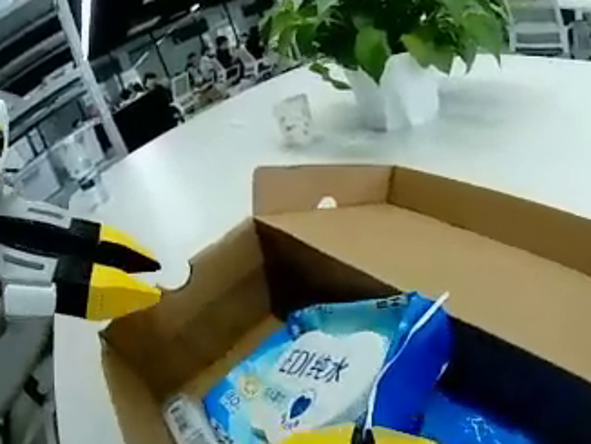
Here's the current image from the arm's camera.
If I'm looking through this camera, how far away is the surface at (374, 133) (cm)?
about 63.0 cm
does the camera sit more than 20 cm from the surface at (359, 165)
yes
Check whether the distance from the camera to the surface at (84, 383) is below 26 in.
yes
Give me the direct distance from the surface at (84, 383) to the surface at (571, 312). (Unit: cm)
about 44.7 cm
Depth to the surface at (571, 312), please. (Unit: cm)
about 15.4 cm
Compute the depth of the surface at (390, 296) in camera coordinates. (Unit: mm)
about 182 mm
